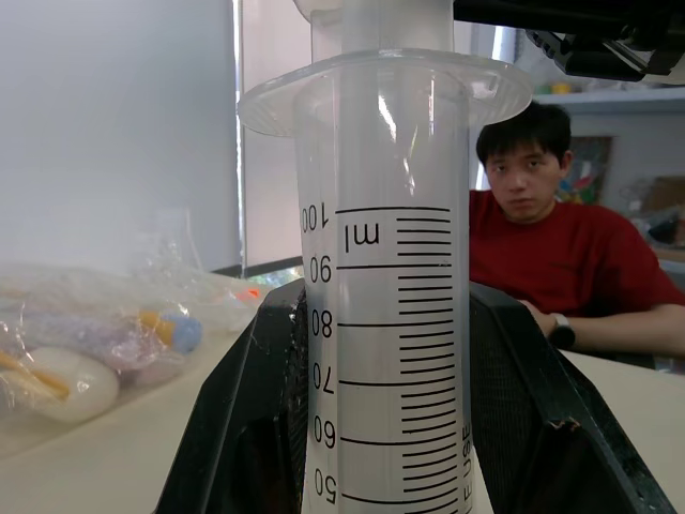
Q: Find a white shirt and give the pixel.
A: Not visible.
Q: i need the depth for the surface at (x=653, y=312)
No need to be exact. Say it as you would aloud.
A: Eight hundred seventeen millimetres.
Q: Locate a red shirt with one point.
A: (x=568, y=269)
